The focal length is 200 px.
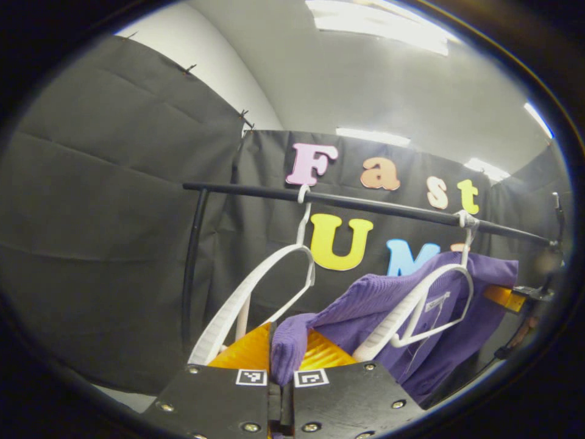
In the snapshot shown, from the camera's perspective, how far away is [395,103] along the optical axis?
1.93 metres

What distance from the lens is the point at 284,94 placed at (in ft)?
7.55

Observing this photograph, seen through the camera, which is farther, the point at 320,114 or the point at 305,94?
the point at 320,114

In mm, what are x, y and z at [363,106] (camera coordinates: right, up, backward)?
(1070, 1846, -2241)

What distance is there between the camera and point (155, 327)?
61.2 cm

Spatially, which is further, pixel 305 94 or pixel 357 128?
pixel 357 128

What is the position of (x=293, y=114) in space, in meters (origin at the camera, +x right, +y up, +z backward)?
(0.054, 1.958, -2.795)

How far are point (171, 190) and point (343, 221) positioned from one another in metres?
0.90

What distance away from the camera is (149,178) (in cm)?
62.8

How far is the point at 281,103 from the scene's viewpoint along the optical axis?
2523 mm

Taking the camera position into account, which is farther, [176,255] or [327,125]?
[327,125]

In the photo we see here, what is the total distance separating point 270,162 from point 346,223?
2.090 feet

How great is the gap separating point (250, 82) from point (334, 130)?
1.77m

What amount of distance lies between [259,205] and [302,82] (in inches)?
87.00

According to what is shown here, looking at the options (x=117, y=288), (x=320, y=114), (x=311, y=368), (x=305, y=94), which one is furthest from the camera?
(x=320, y=114)

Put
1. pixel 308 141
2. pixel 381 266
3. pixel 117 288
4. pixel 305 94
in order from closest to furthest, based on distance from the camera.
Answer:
pixel 117 288 → pixel 381 266 → pixel 308 141 → pixel 305 94

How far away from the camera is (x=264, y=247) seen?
3.262 feet

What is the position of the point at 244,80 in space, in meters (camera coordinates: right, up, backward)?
(-0.503, 1.817, -1.642)

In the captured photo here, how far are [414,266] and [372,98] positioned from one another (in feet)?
8.06

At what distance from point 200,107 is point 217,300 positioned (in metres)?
1.24

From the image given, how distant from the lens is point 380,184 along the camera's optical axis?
3.589 feet

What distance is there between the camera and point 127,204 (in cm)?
53.7

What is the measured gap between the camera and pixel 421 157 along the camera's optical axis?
1129mm
